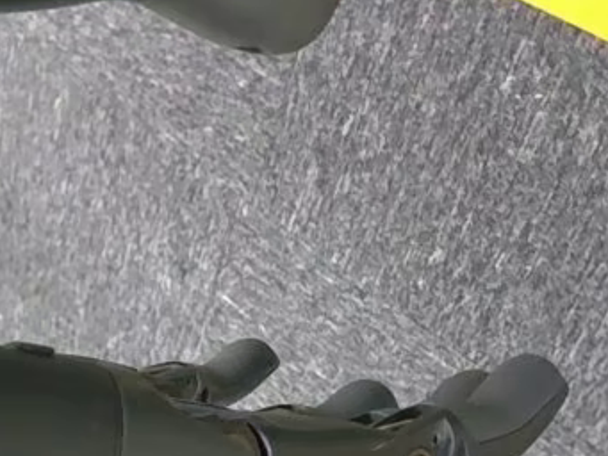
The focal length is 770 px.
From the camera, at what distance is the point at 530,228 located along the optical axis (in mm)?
613

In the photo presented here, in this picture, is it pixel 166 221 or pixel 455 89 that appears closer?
pixel 455 89

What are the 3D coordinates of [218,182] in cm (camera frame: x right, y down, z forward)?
(-9.0, -4.8, 82.9)

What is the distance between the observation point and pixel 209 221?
0.849 m

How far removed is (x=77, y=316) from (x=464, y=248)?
0.604 meters

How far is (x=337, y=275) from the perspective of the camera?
2.458ft

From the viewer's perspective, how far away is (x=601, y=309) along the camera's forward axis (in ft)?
1.928

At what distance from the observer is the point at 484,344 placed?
661mm

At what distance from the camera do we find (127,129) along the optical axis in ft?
2.976

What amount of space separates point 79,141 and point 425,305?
0.505 m

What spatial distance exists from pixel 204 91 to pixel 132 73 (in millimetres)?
115

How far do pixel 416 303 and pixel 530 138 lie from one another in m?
0.188

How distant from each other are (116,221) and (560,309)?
1.834 ft

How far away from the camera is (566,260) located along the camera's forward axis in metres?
0.599

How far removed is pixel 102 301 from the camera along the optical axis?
100.9cm

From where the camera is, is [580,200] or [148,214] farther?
[148,214]

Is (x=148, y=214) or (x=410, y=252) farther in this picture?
(x=148, y=214)

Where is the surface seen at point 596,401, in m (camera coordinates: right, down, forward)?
(0.238, 0.142, 0.605)

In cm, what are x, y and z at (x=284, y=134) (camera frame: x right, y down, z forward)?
(-1.8, -9.1, 75.7)

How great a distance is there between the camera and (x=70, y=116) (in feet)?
3.184

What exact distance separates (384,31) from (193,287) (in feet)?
1.250
